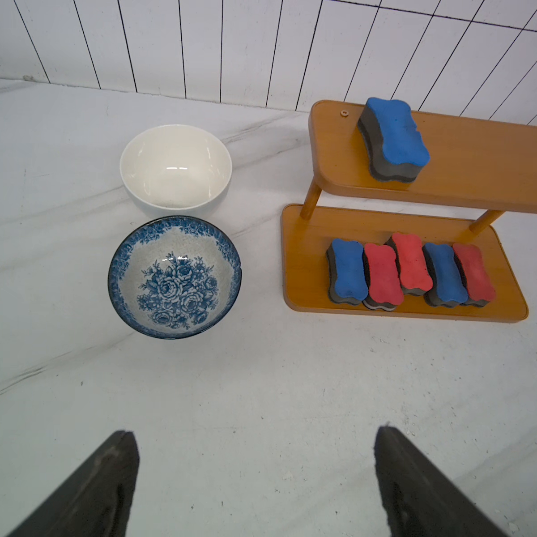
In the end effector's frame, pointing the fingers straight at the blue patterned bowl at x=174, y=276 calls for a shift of 7.7 cm left and 6.3 cm down.
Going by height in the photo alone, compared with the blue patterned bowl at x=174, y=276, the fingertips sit lower.
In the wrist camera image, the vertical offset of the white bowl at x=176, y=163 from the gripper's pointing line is 3.1 cm up.
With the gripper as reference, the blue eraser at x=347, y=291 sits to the right.
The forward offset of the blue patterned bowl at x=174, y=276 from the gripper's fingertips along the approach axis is 22.1 cm.
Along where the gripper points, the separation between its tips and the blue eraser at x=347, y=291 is 20.9 cm.
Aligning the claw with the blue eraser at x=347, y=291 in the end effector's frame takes 10.5 cm right and 7.4 cm down.
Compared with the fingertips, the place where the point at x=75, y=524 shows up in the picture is lower.
